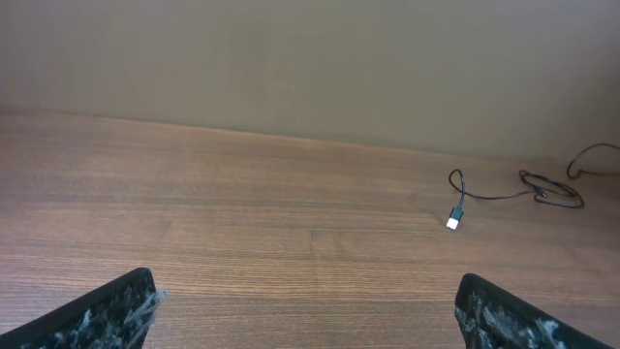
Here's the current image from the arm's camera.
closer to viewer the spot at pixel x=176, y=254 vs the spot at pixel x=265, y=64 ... spot at pixel x=176, y=254
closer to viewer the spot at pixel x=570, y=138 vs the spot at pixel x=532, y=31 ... spot at pixel x=532, y=31
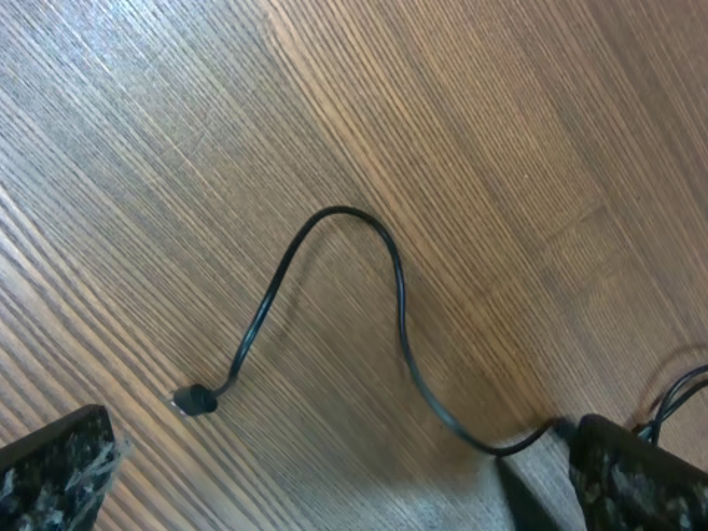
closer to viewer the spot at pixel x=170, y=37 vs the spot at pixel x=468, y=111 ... spot at pixel x=170, y=37
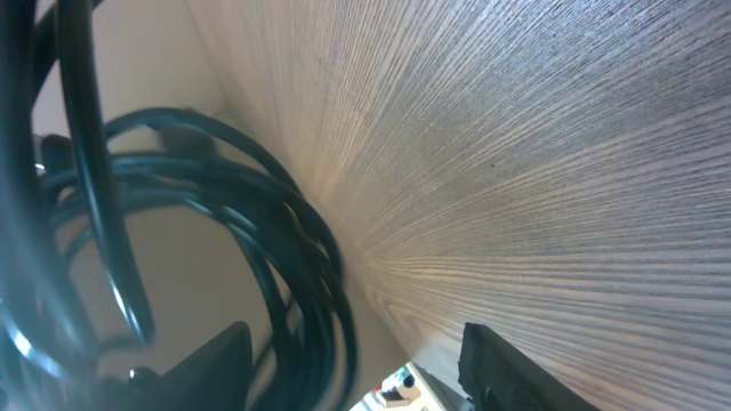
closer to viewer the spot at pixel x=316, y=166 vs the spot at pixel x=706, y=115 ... spot at pixel x=706, y=115
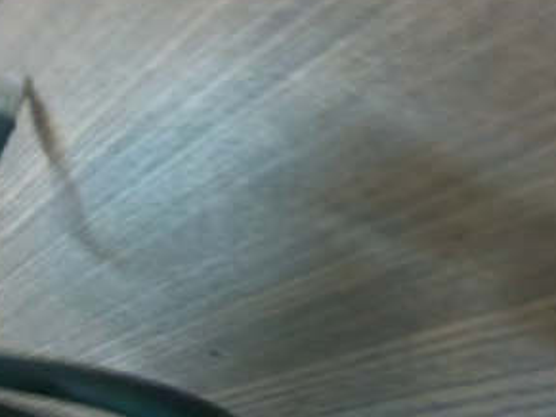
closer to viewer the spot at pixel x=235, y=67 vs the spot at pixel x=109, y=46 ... spot at pixel x=235, y=67
